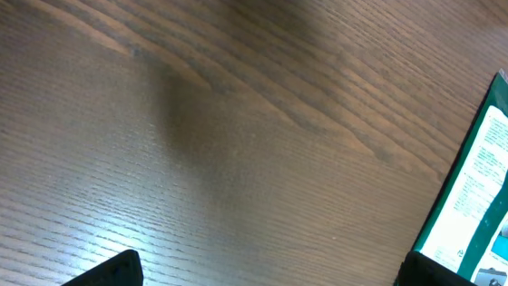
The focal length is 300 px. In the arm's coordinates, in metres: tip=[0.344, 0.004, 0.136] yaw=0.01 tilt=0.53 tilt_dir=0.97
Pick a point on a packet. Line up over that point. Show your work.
Packet: pixel (493, 199)
Where the gripper would land: (209, 198)
Error right in the picture ~ 0.301 m
Error up in the picture ~ -0.011 m
Picture right, in the arm's axes = (cos(yaw), sin(yaw)) = (cos(0.01), sin(0.01)) = (1.000, 0.010)
Picture up, in the arm's axes = (-sin(yaw), cos(yaw)) = (-0.010, 1.000)
Move = error right * picture right + error up * picture up = 0.301 * (1.000, 0.010) + (-0.011) * (-0.010, 1.000) = (0.301, -0.008) m
Goal = tip + move = (0.344, 0.004) + (0.301, -0.008) = (0.645, -0.004) m
Length of the move = sqrt(0.301**2 + (-0.008)**2) = 0.301 m
Lined up to begin with (within 0.02 m)? 0.301 >= 0.02, so no
